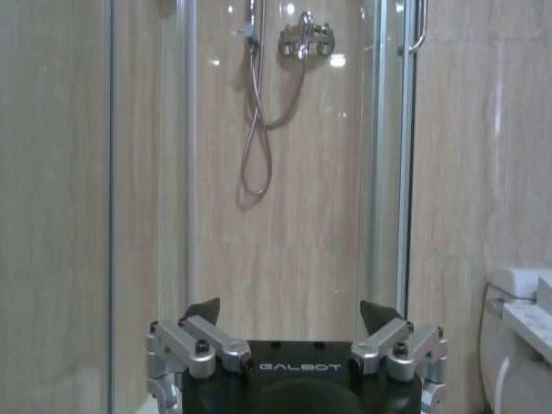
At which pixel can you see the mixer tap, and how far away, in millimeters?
(304, 40), 946 millimeters

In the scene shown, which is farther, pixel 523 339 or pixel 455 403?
pixel 455 403

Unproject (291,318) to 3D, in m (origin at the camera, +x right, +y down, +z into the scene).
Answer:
(0.049, 0.271, 0.956)

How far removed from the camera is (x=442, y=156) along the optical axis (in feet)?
3.04

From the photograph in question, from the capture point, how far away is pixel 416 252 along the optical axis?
3.071 feet

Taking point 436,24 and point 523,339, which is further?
point 436,24

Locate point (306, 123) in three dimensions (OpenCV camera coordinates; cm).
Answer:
(9.5, -20.0, 95.1)

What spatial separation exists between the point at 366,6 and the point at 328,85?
0.22 metres

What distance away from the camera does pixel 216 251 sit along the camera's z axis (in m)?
0.98

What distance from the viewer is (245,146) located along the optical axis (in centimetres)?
97.3

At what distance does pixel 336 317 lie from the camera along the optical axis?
0.94m

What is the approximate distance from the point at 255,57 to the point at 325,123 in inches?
10.96

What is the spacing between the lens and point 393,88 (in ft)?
2.41

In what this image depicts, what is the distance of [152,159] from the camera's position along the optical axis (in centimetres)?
95.4

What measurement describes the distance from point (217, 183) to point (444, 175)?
2.365 feet

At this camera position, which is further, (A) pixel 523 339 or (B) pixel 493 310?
(B) pixel 493 310

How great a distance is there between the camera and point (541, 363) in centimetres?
74.0

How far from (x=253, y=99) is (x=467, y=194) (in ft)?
2.33
